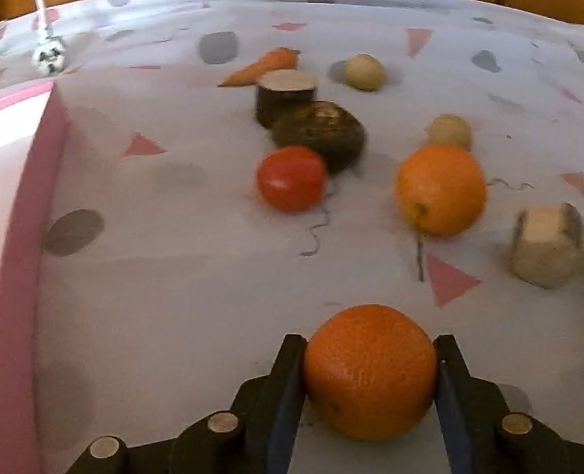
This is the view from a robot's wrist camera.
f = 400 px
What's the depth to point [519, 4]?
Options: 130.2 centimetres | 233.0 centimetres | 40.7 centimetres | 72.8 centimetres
40.7 centimetres
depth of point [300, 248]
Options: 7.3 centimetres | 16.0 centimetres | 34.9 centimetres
16.0 centimetres
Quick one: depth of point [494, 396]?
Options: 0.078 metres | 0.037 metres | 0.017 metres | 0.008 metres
0.078 metres
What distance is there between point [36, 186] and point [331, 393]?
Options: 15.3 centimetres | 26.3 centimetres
15.3 centimetres
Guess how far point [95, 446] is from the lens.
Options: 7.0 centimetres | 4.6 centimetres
7.0 centimetres
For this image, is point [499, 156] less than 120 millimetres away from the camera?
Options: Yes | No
No
